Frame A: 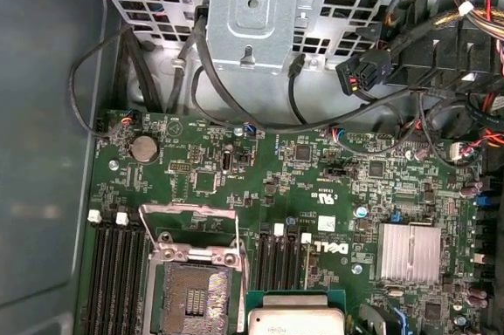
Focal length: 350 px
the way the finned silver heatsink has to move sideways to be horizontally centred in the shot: left.
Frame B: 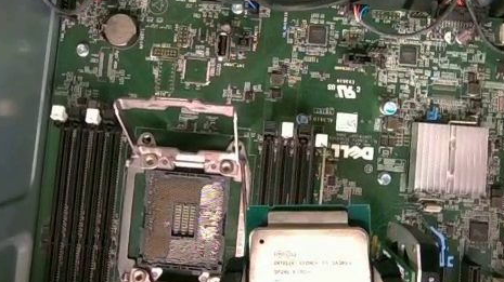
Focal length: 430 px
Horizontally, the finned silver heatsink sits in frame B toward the right.
